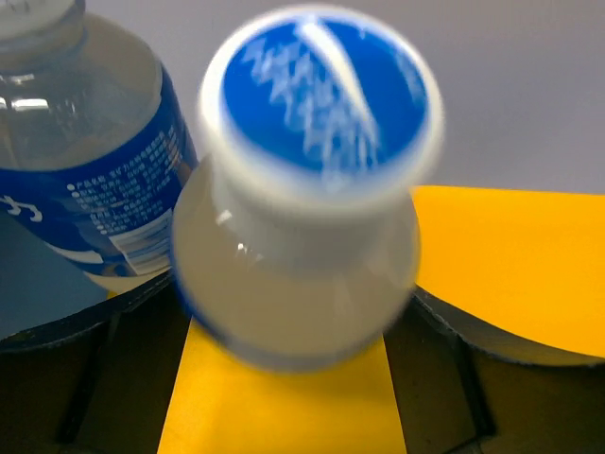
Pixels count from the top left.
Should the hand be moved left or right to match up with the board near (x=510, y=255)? right
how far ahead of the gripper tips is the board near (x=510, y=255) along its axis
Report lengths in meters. 0.079
